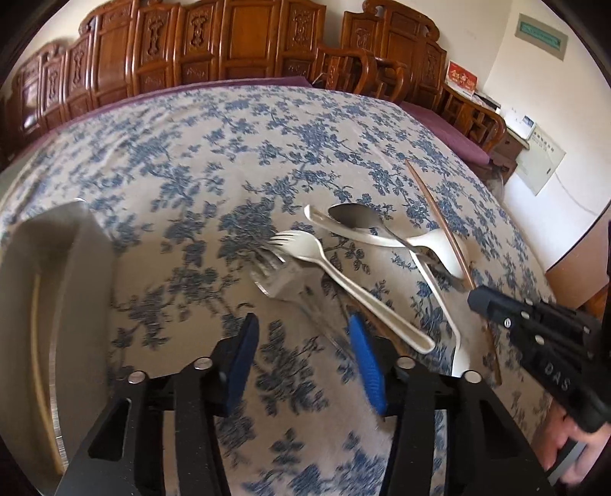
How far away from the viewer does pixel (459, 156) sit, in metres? 0.746 m
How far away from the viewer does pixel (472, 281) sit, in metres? 0.188 m
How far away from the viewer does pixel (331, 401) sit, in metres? 0.120 m
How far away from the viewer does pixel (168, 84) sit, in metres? 0.732 m
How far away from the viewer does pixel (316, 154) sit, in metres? 0.260 m
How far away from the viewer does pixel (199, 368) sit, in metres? 0.071 m
